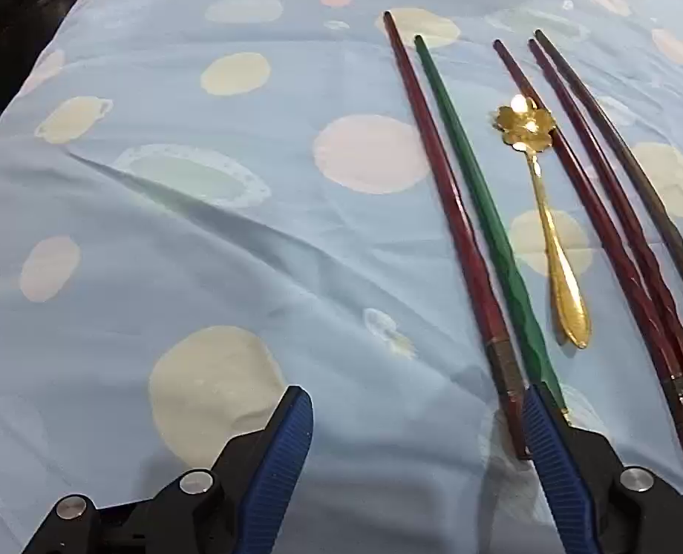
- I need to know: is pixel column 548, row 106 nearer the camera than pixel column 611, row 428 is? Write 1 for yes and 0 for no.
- 0
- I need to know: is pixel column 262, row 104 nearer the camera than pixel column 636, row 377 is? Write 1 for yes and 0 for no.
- 0
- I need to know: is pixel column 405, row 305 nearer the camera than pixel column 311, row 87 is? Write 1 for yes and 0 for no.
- 1
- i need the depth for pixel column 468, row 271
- about 15.4 cm
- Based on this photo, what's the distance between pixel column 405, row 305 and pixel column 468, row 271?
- about 2.6 cm
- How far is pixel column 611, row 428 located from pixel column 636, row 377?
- about 2.3 cm
